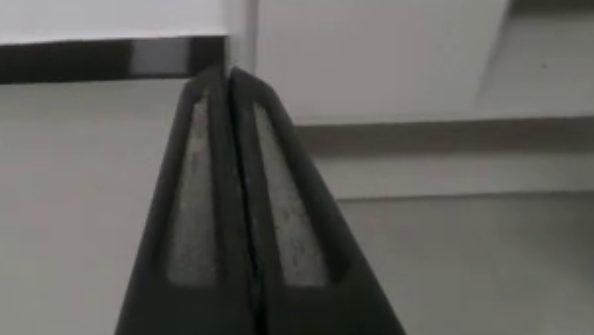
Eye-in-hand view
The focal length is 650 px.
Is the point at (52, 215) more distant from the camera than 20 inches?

Yes.

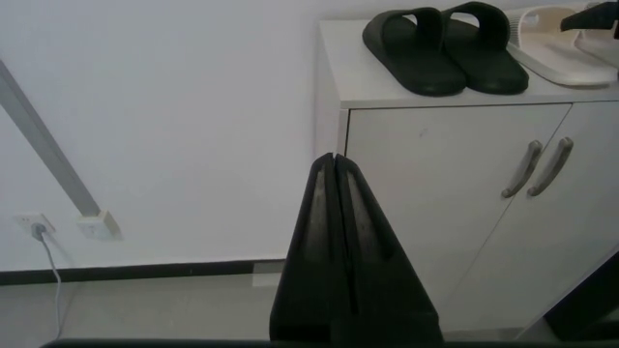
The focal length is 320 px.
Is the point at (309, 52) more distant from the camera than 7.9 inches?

Yes.

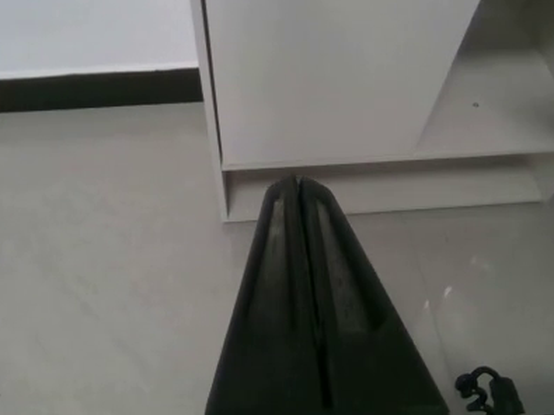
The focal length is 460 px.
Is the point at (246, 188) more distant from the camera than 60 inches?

No.

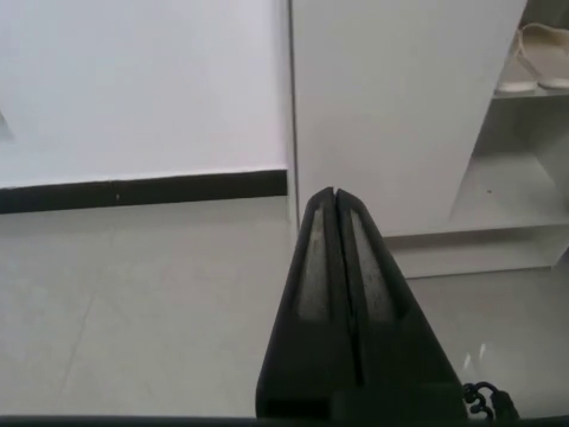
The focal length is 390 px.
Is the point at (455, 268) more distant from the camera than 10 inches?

Yes.

